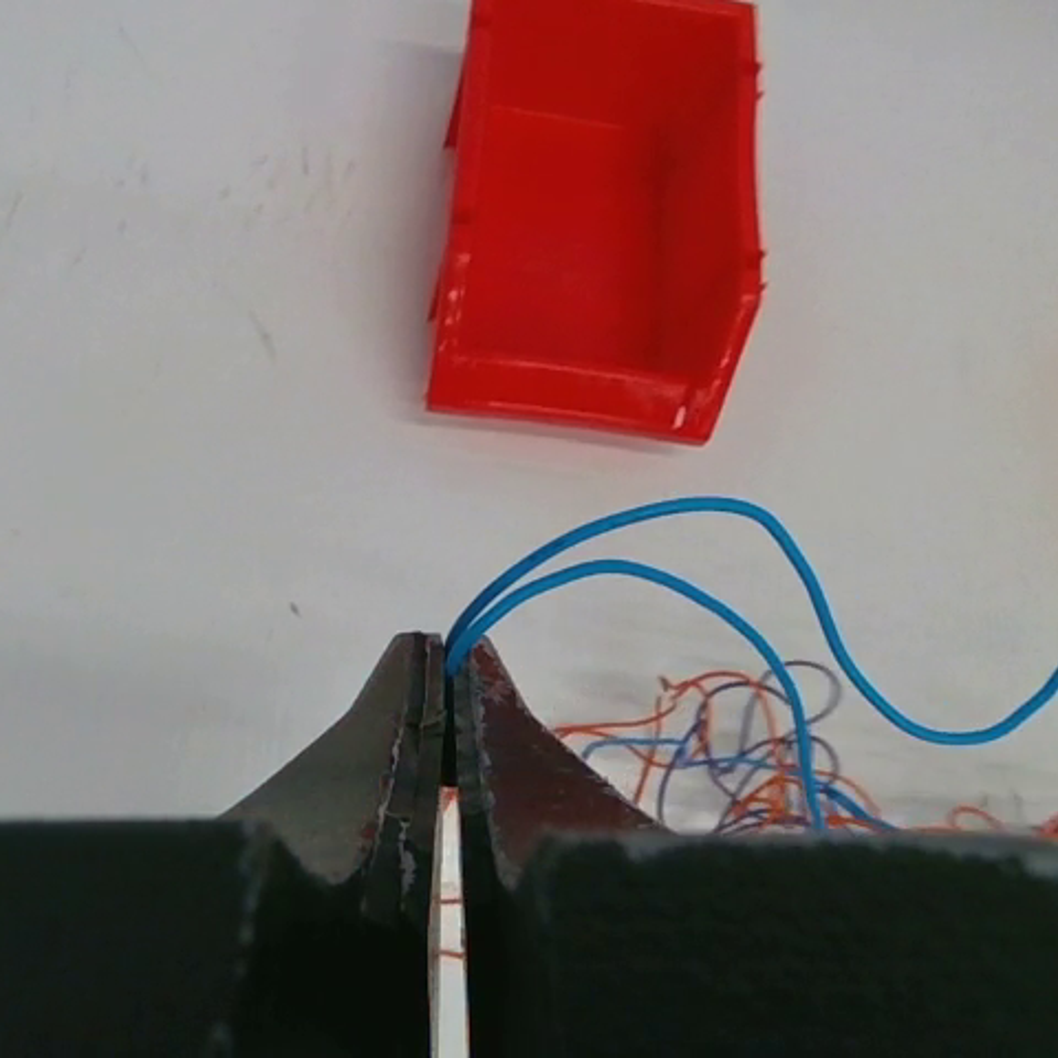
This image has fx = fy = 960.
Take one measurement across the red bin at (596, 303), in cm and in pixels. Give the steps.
Physical size: about 12.0 cm
Edges: (452, 196), (756, 226)
Size in the image = sqrt((756 - 452)^2 + (226 - 196)^2) = 305 px
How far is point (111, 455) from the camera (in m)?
0.400
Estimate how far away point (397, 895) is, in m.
0.059
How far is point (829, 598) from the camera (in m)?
0.425
